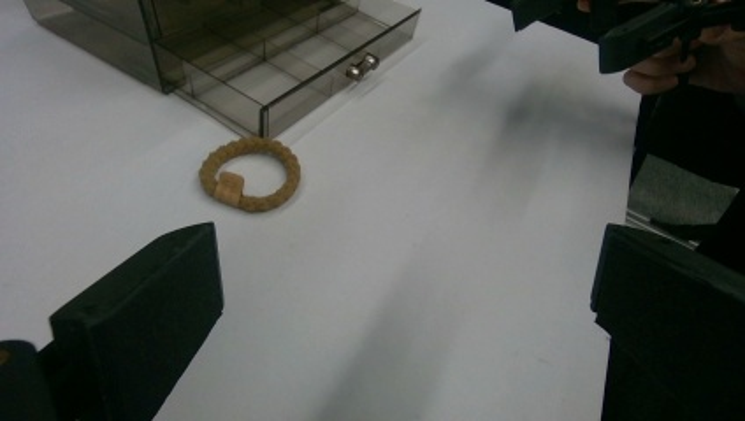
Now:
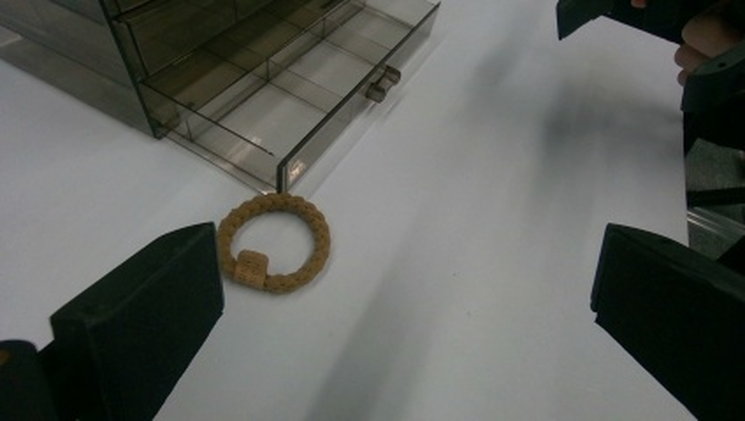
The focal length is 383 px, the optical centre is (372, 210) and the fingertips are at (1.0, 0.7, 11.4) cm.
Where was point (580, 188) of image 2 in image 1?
[532, 164]
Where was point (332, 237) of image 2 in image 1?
[303, 175]
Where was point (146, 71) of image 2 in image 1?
[162, 32]
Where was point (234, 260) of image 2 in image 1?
[216, 181]
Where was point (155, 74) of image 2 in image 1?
[169, 36]
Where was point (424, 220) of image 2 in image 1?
[386, 173]
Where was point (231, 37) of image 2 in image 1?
[238, 26]
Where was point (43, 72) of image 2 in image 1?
[78, 39]
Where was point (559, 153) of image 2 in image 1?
[517, 136]
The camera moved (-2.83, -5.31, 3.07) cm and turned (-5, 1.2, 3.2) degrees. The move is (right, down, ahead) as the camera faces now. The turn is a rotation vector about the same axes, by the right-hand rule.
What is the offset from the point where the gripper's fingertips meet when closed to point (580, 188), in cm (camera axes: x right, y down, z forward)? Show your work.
Match in image 1: (532, 164)
Lens distortion: small
Corrected for the turn = (532, 164) rotated by (5, -1.2, -3.2) degrees = (521, 121)
Parallax in y = 121 - 188 = -67 px
Pixels from centre = 121 - 210 = -89 px
Depth = (focal length * move down - pixels from centre * move ahead) / parallax = (383 * (-5.31) - (-89) * 3.07) / (-67) = (-2033.73 - (-273.23)) / (-67) = -1760.5 / (-67) = 26.3 cm
Right of the camera = (x - centre x) * depth / focal length = (580 - 372) * 26.3 / 383 = 14.3 cm
Down from the camera = (y - centre y) * depth / focal length = (188 - 210) * 26.3 / 383 = -1.5 cm
From the fingertips = (right, down, depth) - fingertips = (14.3, -1.5, 26.3) - (1.0, 0.7, 11.4) = (13.3, -2.2, 14.9) cm
If I closed now, would that point be between the fingertips? no
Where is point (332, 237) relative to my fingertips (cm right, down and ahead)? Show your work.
Match in image 1: (303, 175)
Lens distortion: small
Corrected for the turn = (303, 175) rotated by (5, -1.2, -3.2) degrees = (291, 145)
Parallax in y = 145 - 237 = -92 px
Pixels from centre = 145 - 210 = -65 px
Depth = (focal length * move down - pixels from centre * move ahead) / parallax = (383 * (-5.31) - (-65) * 3.07) / (-92) = (-2033.73 - (-199.55)) / (-92) = -1834.18 / (-92) = 19.9 cm
Right of the camera = (x - centre x) * depth / focal length = (332 - 372) * 19.9 / 383 = -2.1 cm
Down from the camera = (y - centre y) * depth / focal length = (237 - 210) * 19.9 / 383 = 1.4 cm
From the fingertips = (right, down, depth) - fingertips = (-2.1, 1.4, 19.9) - (1.0, 0.7, 11.4) = (-3.1, 0.7, 8.5) cm
If I closed now, would that point be between the fingertips? no
